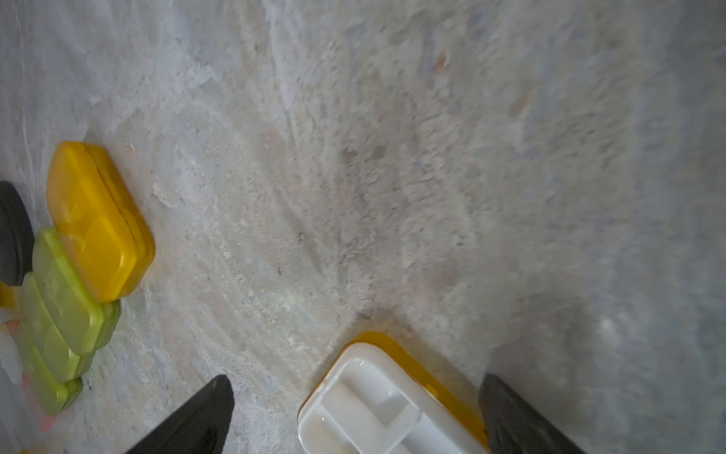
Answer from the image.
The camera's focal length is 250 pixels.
Guess how far the spot at pixel 123,62 is from the lens. Round it. Answer: 17 cm or so.
How far is the spot at pixel 583,59 from me, looking through this camera? Round it. Answer: Its depth is about 7 cm.
Let me know the depth of the spot at pixel 252,219. Round it. Answer: It's 14 cm away.
What is the true 3D distance from the spot at pixel 583,59 to the spot at pixel 187,311? Round it. Answer: My estimate is 23 cm.
At what distance from the camera does the spot at pixel 64,321 appear? Round it. Answer: Close to 22 cm.
Is the spot at pixel 407,437 nearer to the camera than the spot at pixel 187,311, or the other way round? Answer: I'd say the spot at pixel 407,437.
Please report the distance between the lens and the spot at pixel 71,437. Round it. Answer: Somewhere near 33 cm.
